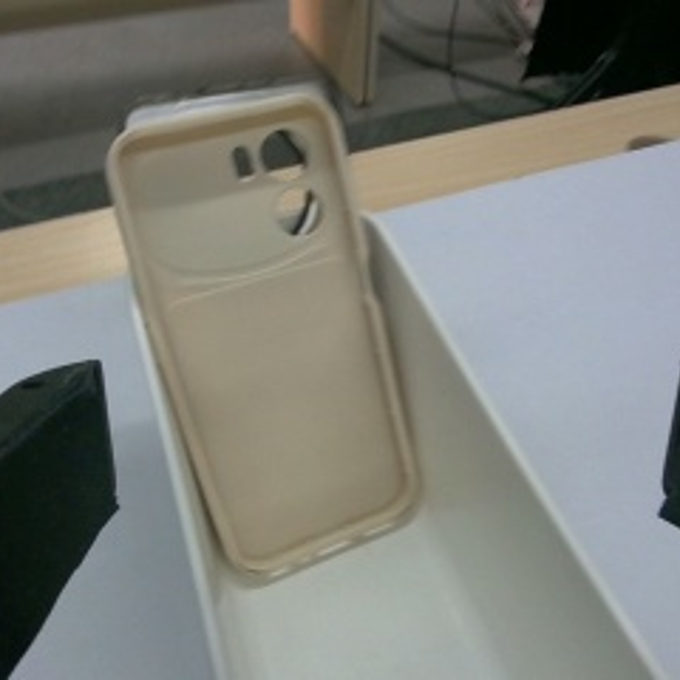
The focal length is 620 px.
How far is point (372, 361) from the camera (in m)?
0.251
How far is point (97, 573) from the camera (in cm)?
24.4
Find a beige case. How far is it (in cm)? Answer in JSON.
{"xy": [225, 171], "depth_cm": 21.9}
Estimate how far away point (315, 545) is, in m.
0.249
